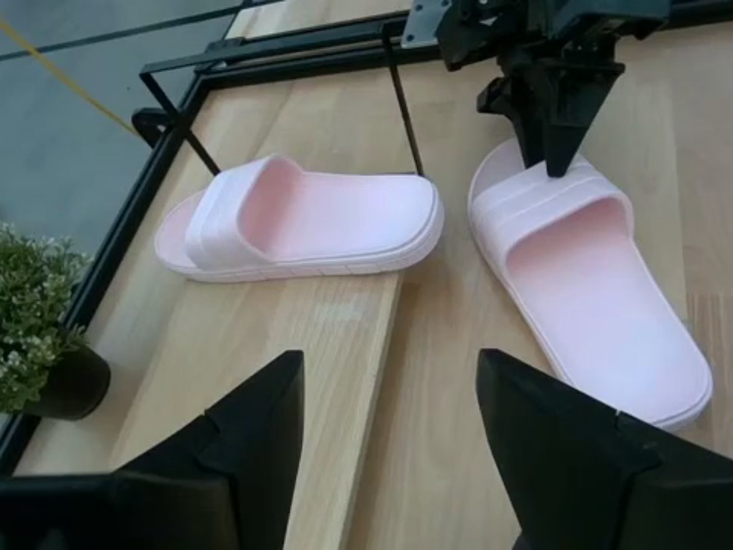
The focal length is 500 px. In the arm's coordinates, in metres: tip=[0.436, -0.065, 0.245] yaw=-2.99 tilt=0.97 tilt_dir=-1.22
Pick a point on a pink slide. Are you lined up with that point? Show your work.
Pink slide: pixel (550, 223)
Going straight down, the gripper lands at: (474, 523)
Gap right in the picture ≈ 0.082 m
Gap up in the picture ≈ 0.178 m
Picture right, in the arm's axes = (cos(yaw), sin(yaw)) = (cos(-2.99), sin(-2.99)) = (-0.989, -0.151)
Picture up, in the arm's axes = (-sin(yaw), cos(yaw)) = (0.151, -0.989)
Move = gap right × picture right + gap up × picture up = 0.082 × (-0.989, -0.151) + 0.178 × (0.151, -0.989) = (-0.054, -0.188) m
New position = tip + move = (0.436, -0.065) + (-0.054, -0.188) = (0.382, -0.253) m
Distance to move = √((-0.054)² + (-0.188)²) = 0.196 m
Lined up (within 0.02 m)? 0.196 ≥ 0.02, so no
